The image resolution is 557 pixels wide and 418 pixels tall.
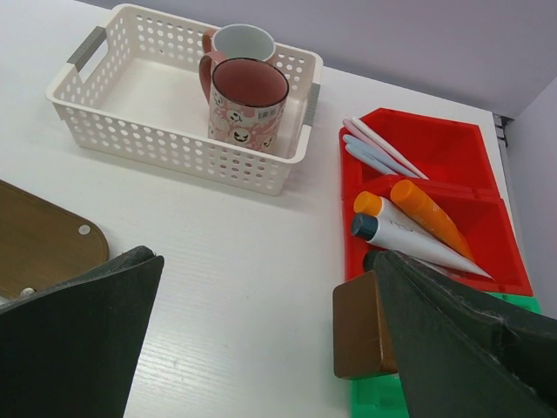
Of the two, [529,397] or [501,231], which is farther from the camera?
[501,231]

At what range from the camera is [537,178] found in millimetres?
584

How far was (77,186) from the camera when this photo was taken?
0.441m

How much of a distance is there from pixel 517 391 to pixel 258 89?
1.258 feet

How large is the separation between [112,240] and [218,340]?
16.1cm

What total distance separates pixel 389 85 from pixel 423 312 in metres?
0.614

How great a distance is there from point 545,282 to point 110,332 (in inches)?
23.14

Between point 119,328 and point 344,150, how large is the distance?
42.6cm

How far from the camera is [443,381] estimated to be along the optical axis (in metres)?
0.092

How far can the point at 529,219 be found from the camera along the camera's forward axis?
0.577 metres

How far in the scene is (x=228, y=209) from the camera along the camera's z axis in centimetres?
46.1

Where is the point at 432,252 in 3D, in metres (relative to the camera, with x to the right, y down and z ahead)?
(0.165, 0.046, 0.406)

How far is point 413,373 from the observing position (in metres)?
0.111

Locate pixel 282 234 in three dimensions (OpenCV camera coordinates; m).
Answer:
(0.005, 0.031, 0.455)

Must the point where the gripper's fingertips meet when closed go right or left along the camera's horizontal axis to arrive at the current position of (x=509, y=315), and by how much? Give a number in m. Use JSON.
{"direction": "right", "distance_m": 0.053}

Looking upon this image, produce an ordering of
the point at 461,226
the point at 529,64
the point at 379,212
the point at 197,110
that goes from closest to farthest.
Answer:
the point at 379,212
the point at 461,226
the point at 197,110
the point at 529,64

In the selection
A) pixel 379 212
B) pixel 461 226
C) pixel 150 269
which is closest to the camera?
pixel 150 269

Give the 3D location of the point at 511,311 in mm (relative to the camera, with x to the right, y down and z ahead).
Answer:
(51, 22, 83)

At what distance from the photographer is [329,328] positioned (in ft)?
1.326

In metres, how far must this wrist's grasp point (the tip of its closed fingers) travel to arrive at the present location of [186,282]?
0.278

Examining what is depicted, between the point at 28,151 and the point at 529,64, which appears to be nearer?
the point at 28,151

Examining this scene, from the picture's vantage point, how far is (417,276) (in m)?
0.109

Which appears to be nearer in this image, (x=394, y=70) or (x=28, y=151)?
(x=28, y=151)

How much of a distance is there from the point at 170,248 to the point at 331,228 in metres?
0.196

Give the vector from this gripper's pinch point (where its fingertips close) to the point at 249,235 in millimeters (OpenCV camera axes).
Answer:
(-30, 14, 298)

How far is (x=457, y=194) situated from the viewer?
0.433m

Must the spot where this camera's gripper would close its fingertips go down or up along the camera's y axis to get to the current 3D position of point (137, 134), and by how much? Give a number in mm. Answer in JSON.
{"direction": "up", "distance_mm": 102}
